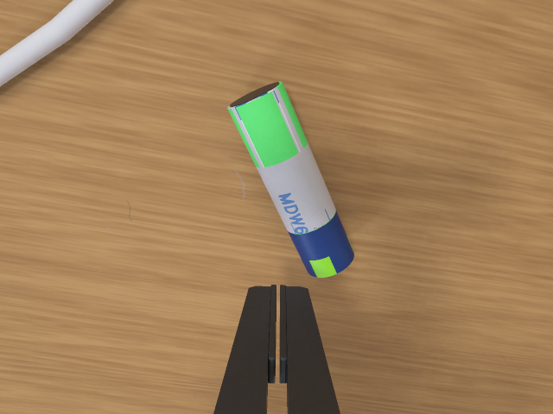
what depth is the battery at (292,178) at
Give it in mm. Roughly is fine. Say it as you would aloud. one hundred twenty millimetres
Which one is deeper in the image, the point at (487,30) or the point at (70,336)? the point at (70,336)
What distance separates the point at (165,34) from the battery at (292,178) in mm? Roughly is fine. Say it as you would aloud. fifty-eight millimetres
